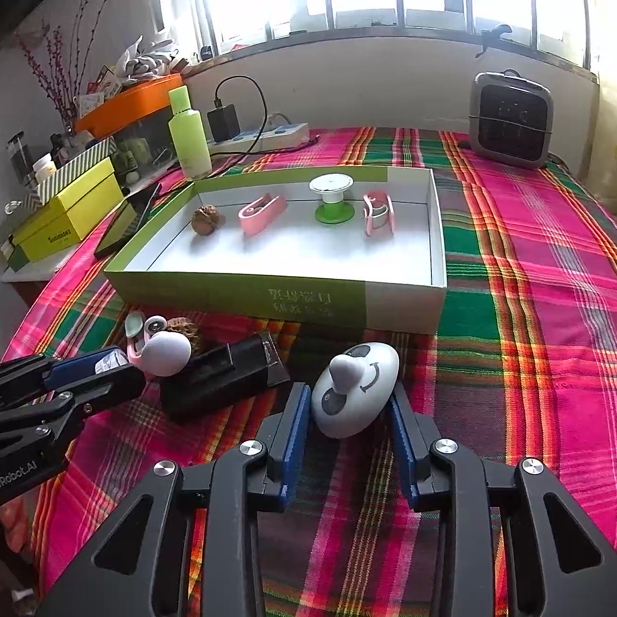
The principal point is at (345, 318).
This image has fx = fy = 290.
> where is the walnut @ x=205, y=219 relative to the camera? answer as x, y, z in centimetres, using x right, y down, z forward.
-12.3, -8.8, 22.7
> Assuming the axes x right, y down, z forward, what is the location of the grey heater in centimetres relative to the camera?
21.6, -26.9, 25.9
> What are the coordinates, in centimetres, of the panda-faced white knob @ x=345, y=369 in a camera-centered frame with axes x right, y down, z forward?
0.0, 1.9, 10.7
